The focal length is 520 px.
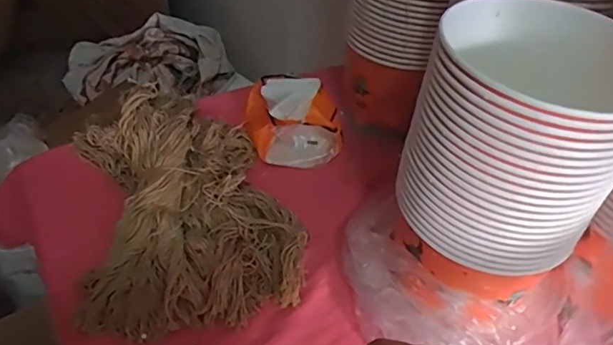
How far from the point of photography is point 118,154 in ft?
2.199

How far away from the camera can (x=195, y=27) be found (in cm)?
129.6

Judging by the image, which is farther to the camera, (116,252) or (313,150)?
(313,150)

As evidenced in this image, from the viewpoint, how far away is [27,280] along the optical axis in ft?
3.265

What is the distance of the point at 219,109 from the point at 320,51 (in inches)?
19.78

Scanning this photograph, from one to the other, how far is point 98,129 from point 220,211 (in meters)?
0.225

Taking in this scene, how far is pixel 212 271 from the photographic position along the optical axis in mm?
529

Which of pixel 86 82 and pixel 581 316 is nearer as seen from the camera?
pixel 581 316

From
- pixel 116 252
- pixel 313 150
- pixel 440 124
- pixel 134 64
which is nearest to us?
pixel 440 124

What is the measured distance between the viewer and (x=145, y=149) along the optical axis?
632 millimetres

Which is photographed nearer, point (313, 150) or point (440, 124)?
point (440, 124)

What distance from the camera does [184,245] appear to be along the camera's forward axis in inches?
21.39

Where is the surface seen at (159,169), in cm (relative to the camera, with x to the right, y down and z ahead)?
(-17.2, -0.3, 60.3)

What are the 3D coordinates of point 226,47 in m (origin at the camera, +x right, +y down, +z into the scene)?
(-0.211, -0.328, 1.344)

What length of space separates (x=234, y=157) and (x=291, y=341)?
0.858 ft

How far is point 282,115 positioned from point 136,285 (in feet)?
0.950

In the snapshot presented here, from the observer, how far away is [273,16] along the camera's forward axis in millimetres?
1224

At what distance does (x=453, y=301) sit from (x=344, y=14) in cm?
77.7

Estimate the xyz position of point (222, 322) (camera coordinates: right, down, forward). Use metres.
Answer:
(-0.083, 0.148, 0.524)

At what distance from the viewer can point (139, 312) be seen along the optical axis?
20.35 inches

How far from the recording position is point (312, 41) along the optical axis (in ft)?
3.950

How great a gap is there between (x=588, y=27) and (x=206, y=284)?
0.427 m

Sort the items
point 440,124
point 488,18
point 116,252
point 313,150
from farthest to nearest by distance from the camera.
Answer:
point 313,150 → point 116,252 → point 488,18 → point 440,124
